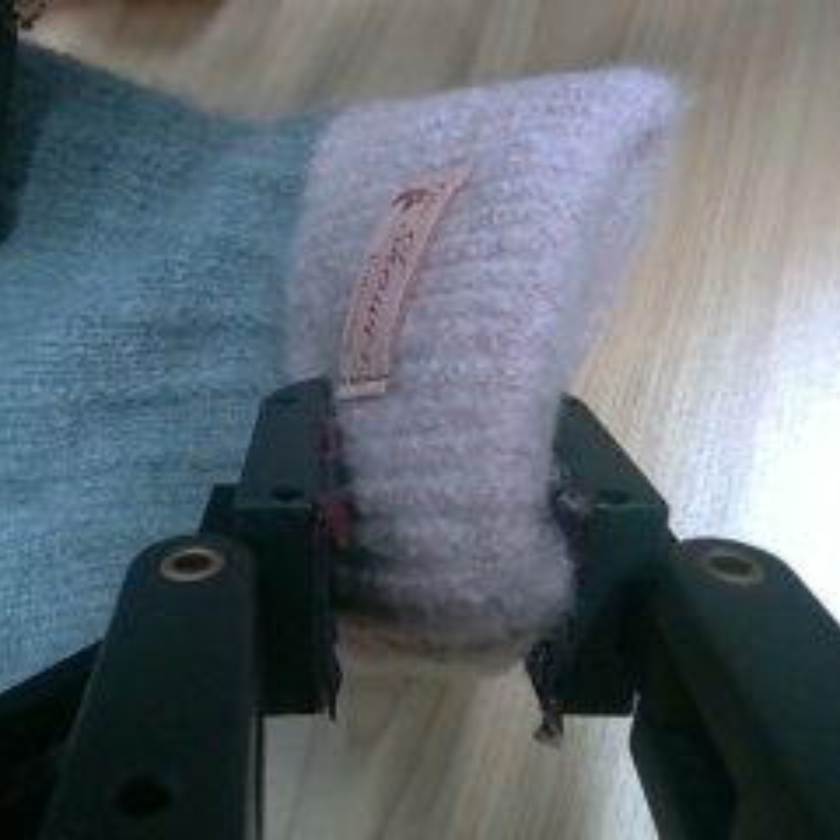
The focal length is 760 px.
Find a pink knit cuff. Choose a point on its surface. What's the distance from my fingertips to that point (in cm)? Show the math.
Where the fingertips would meet: at (411, 471), depth ≈ 11.4 cm
Pink knit cuff: at (456, 582), depth ≈ 8.4 cm
Ahead = object depth - fingertip depth = 8.4 - 11.4 = -3.0 cm
Right of the fingertips ≈ 0.3 cm
Down from the fingertips ≈ 1.0 cm
Straight-line distance = √(ahead² + right² + down²) = √((-3.0)² + 0.3² + 1.0²) = 3.2 cm
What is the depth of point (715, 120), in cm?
16.4
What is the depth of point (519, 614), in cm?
8.2
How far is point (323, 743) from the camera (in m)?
0.130
